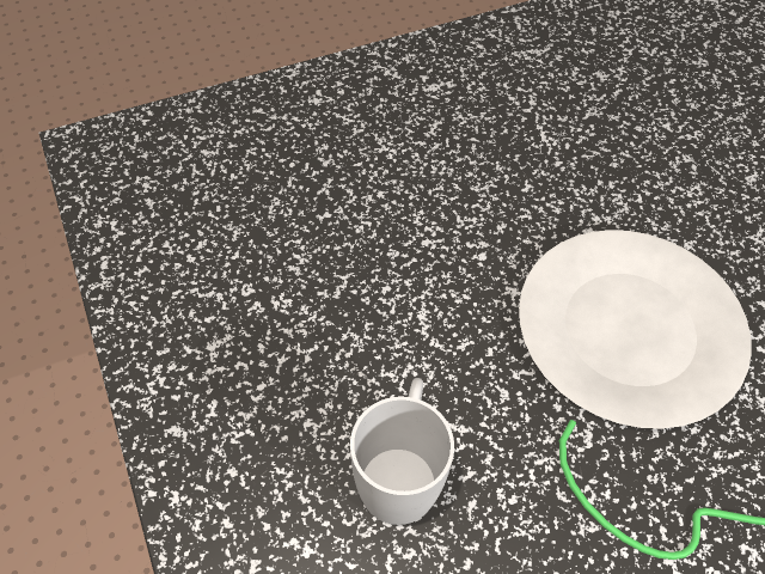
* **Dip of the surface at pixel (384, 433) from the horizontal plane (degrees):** 85°
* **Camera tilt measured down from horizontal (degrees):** 57°
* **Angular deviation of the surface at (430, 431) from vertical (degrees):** 2°
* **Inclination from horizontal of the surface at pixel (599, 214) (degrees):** 0°
